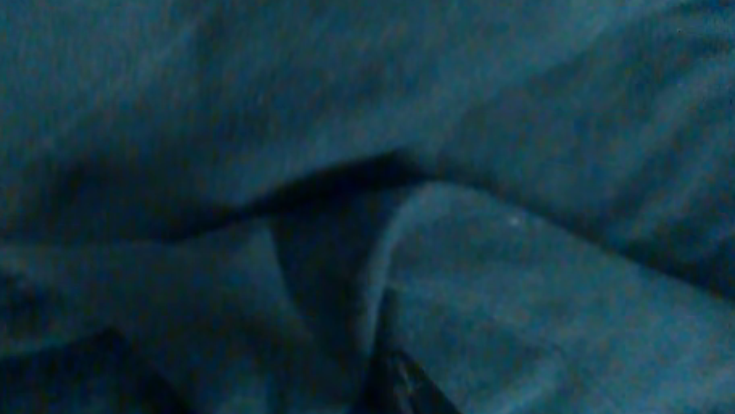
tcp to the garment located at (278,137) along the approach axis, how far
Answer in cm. ~3.0 cm.
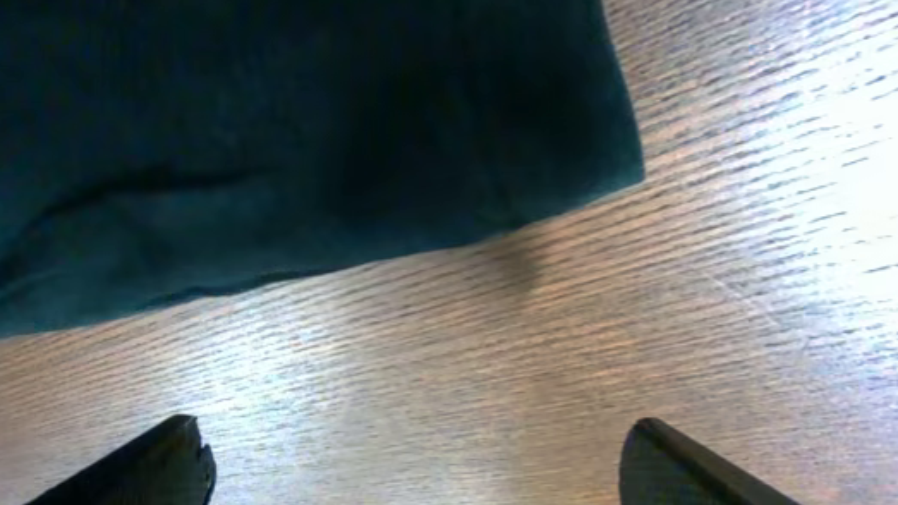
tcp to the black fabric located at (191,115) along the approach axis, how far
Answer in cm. ~3.7 cm.
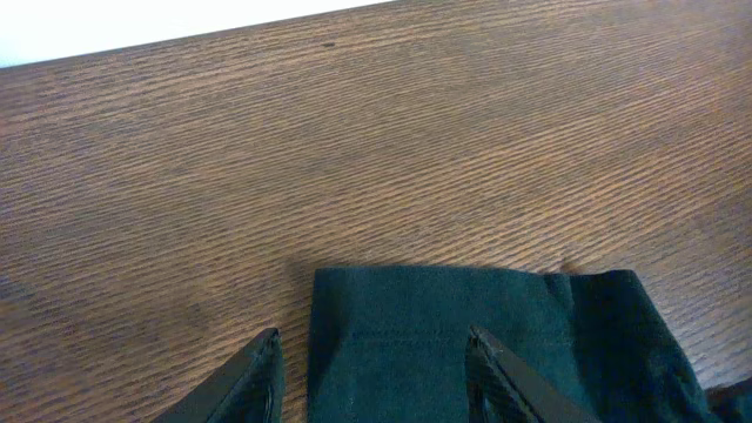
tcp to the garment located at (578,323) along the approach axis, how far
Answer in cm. ~3.9 cm.
